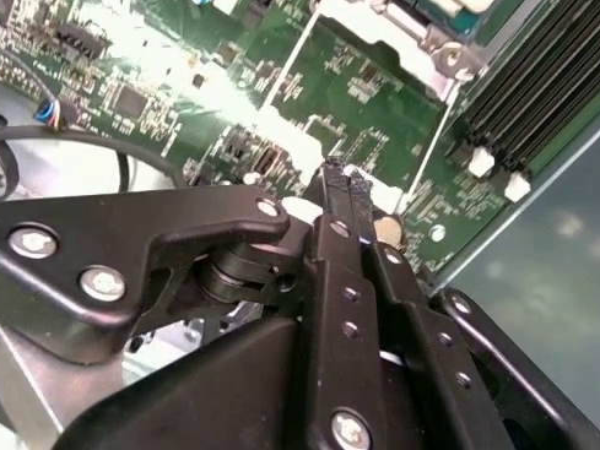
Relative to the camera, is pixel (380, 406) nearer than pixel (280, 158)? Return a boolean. True
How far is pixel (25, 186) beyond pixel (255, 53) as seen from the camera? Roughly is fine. Roughly 5 centimeters.
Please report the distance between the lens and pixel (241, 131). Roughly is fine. It's roughly 21 centimeters from the lens.
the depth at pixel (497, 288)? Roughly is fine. The depth is 22 centimeters.
